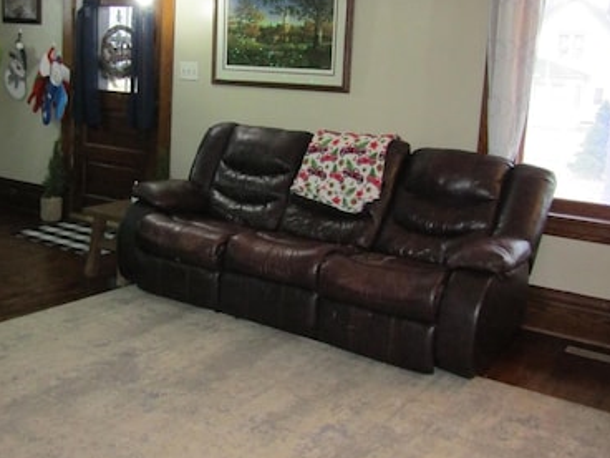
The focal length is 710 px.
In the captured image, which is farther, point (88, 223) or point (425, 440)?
point (88, 223)

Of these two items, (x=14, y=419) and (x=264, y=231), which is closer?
(x=14, y=419)

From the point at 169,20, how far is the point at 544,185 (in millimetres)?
2907

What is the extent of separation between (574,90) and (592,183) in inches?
20.2

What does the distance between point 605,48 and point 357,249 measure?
169cm

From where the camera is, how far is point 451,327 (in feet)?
10.5

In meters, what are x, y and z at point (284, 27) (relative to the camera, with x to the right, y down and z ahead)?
(-0.14, -1.33, 4.60)

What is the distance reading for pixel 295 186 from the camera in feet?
13.5

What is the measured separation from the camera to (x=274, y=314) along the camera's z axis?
365 cm

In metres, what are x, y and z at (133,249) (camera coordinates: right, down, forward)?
(-1.01, 0.12, 4.09)

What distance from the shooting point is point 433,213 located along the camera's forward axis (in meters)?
3.81

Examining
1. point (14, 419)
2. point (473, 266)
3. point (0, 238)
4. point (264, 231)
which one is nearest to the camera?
point (14, 419)

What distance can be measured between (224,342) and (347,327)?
0.61 m

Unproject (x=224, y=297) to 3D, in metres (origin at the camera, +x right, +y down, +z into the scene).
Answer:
(-0.43, 0.37, 3.79)

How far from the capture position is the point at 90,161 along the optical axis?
5.71m

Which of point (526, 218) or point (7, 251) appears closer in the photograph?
point (526, 218)

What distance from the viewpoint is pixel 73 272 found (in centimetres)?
443

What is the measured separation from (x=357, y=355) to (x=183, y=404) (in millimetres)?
968

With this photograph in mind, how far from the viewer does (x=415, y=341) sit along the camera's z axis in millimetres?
3261

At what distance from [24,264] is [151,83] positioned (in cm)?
162

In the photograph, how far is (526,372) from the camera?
137 inches

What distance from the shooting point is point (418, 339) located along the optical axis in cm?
325

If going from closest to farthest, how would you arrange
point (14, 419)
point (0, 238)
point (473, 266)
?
point (14, 419) < point (473, 266) < point (0, 238)
